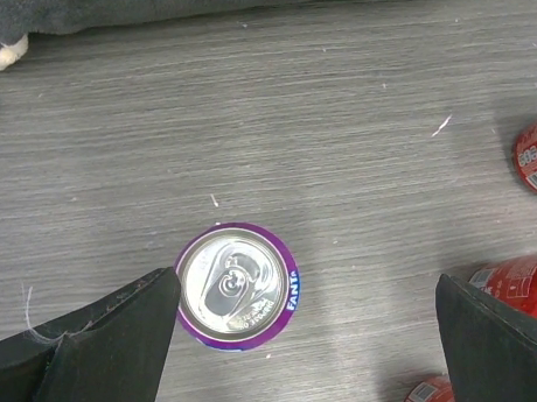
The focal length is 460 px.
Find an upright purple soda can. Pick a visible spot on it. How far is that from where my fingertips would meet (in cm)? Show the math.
Where the fingertips would meet: pixel (305, 281), depth ≈ 14.9 cm
Upright purple soda can: pixel (237, 286), depth ≈ 21.5 cm
Forward = object depth − fingertip depth = 21.5 − 14.9 = 6.6 cm
Right of the fingertips ≈ -3.3 cm
Down from the fingertips ≈ 1.0 cm
Straight-line distance = √(forward² + right² + down²) = √(6.6² + (-3.3)² + 1.0²) = 7.4 cm
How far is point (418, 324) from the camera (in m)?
0.332
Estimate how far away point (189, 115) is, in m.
0.346
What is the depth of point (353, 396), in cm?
32.0
